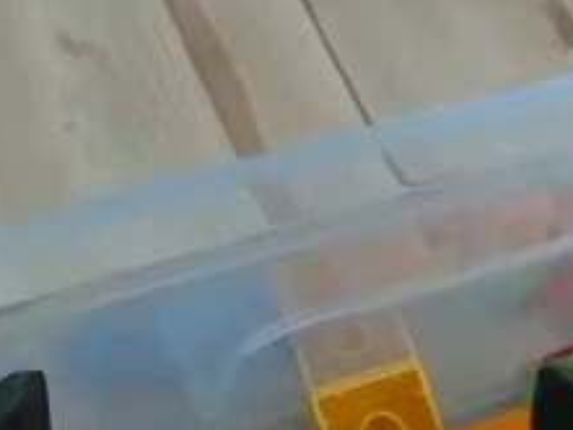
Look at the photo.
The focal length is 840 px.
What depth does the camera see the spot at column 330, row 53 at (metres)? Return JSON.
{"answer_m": 0.288}
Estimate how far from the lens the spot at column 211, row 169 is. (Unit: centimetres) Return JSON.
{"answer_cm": 26.6}
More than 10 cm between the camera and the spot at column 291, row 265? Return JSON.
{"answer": true}
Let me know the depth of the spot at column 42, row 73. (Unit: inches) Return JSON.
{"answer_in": 10.6}
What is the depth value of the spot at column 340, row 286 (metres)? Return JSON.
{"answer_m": 0.260}
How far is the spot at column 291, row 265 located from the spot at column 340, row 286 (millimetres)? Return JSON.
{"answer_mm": 16}
